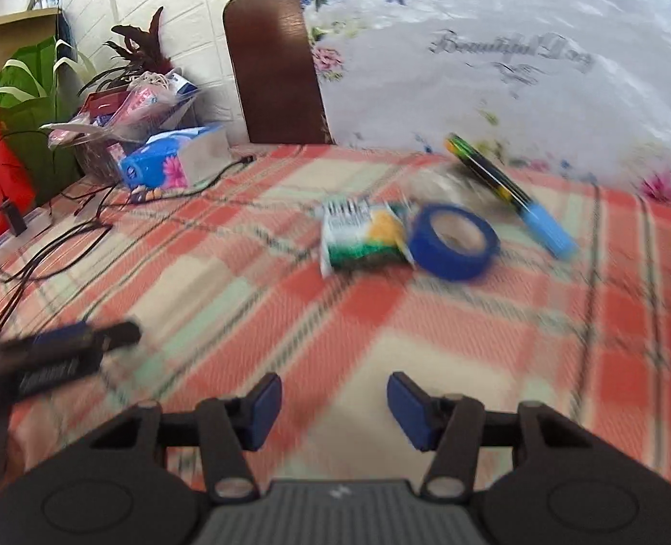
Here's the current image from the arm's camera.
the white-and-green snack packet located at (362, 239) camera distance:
0.220 metres.
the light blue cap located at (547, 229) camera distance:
0.206 metres.
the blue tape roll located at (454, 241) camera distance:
0.209 metres.
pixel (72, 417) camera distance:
0.169 metres.
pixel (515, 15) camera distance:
0.244 metres.
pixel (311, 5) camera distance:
0.346 metres.
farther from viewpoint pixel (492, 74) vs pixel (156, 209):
Pixel (156, 209).
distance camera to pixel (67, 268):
0.332 metres.
